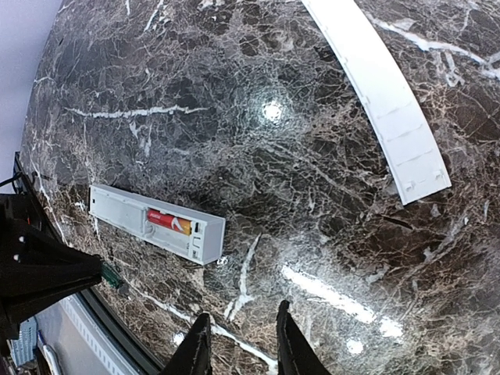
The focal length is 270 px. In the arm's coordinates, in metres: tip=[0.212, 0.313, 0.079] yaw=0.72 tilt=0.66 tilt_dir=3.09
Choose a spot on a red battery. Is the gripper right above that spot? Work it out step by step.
Red battery: pixel (170, 222)
Where the gripper would land: (300, 273)
Offset right in the picture ≈ -0.085 m
Offset up in the picture ≈ 0.029 m
Picture right, in the arm's axes = (cos(yaw), sin(yaw)) = (cos(0.72), sin(0.72)) = (0.752, 0.659)
Picture up, in the arm's axes = (-sin(yaw), cos(yaw)) = (-0.659, 0.752)
Move = offset right * picture right + offset up * picture up = -0.085 * (0.752, 0.659) + 0.029 * (-0.659, 0.752) = (-0.083, -0.034) m
Goal = tip + move = (0.212, 0.313) + (-0.083, -0.034) = (0.129, 0.279) m
Distance to move = sqrt((-0.083)^2 + (-0.034)^2) = 0.090 m
Lined up (within 0.02 m)? 0.090 >= 0.02, so no
